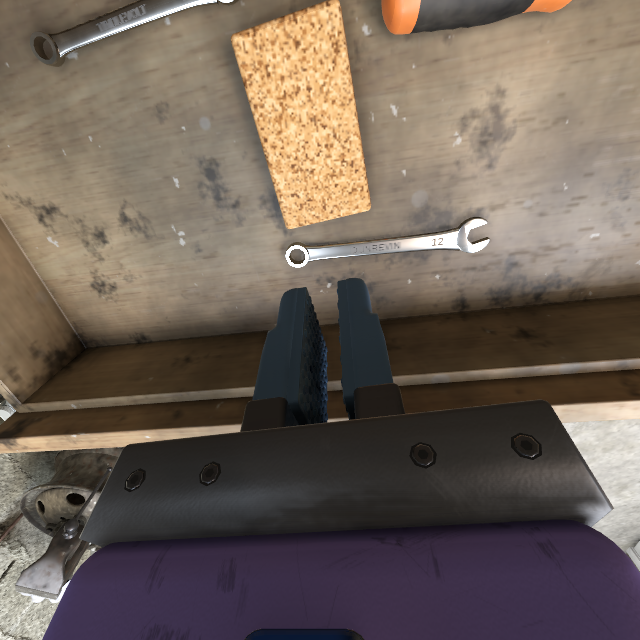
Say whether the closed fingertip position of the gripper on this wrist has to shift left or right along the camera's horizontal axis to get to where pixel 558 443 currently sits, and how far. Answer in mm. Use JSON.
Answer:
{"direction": "right", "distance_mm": 37}

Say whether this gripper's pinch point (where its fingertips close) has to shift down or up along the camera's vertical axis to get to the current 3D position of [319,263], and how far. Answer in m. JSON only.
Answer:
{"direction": "up", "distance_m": 0.048}

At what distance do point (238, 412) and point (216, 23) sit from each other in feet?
0.828

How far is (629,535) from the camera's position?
1782 mm

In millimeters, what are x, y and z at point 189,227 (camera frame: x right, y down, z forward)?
(-107, -76, 255)

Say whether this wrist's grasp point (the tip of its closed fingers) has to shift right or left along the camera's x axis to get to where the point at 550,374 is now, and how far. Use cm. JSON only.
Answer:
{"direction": "right", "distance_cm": 15.6}

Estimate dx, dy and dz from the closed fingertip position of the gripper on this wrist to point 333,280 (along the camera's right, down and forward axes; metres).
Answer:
(0.007, -0.034, 0.142)

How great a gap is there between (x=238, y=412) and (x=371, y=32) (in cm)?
26.3

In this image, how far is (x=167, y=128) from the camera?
0.219m

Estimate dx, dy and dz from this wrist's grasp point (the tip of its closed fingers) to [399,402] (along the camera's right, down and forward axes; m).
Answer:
(0.014, 0.020, -0.058)

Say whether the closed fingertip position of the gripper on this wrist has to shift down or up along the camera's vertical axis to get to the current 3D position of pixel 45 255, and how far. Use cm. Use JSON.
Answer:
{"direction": "up", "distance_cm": 5.6}

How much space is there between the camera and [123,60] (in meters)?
0.201

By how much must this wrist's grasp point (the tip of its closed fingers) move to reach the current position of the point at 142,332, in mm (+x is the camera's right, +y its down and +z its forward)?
(-184, 13, 181)

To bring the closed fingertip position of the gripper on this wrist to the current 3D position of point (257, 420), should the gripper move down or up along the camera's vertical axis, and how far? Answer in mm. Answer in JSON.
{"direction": "down", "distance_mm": 26}

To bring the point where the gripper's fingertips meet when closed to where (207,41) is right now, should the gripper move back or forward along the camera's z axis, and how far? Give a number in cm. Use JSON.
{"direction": "forward", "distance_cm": 6.2}

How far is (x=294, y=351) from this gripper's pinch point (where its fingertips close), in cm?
4.0

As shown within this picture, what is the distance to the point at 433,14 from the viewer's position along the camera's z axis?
0.535ft

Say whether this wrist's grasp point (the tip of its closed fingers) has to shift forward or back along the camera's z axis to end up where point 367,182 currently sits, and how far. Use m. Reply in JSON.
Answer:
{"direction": "forward", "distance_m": 0.083}

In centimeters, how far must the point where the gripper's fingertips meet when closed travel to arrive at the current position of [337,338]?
14.6

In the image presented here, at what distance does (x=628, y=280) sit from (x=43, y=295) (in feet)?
1.691
